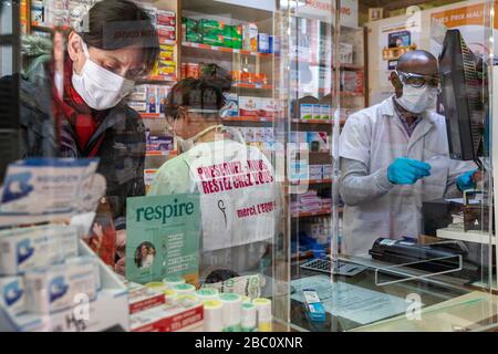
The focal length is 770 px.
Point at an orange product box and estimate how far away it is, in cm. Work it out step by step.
Pixel: (167, 319)
Edges: (131, 323), (203, 313)
Size in pixels = sqrt((203 - 131)**2 + (323 - 313)**2) = 73 px
Actual size ~ 12.7 cm
Depth = focal length * actual size / size in pixels = 770 * 12.7 / 73 = 134.0 cm
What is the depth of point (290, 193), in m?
1.61
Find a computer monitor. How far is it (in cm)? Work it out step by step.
Pixel: (462, 97)
Edges: (454, 30), (468, 159)
Size in pixels = sqrt((468 - 454)**2 + (159 - 30)**2) = 130 px
Actual size ~ 36.1 cm
Depth = focal length * actual size / size in pixels = 770 * 36.1 / 130 = 213.8 cm
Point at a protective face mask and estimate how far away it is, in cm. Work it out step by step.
Pixel: (100, 84)
Edges: (73, 72), (121, 100)
Size in pixels = sqrt((121 - 73)**2 + (100 - 72)**2) = 56 px
Actual size ~ 12.8 cm
Depth = focal length * actual size / size in pixels = 770 * 12.8 / 56 = 176.0 cm
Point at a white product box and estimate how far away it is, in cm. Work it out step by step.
Pixel: (60, 287)
Edges: (27, 297), (94, 274)
Size in pixels = sqrt((94 - 27)**2 + (297 - 274)**2) = 71 px
Actual size ~ 11.4 cm
Depth = focal length * actual size / size in pixels = 770 * 11.4 / 71 = 123.6 cm
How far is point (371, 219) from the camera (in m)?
2.64
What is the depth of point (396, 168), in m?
2.52
